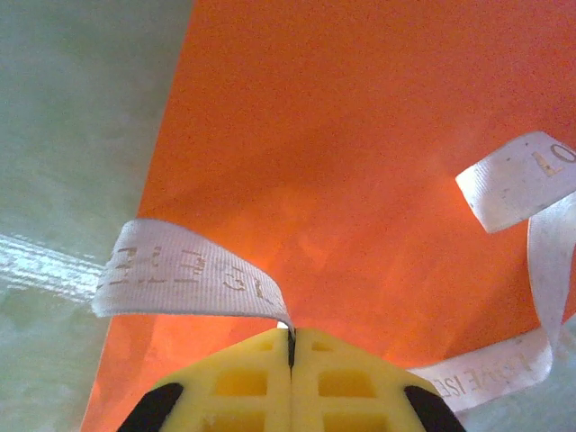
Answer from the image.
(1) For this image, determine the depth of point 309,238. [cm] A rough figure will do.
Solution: 15 centimetres
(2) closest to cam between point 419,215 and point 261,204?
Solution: point 261,204
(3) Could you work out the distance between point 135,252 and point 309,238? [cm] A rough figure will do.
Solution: 7 centimetres
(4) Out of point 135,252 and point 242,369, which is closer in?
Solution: point 242,369
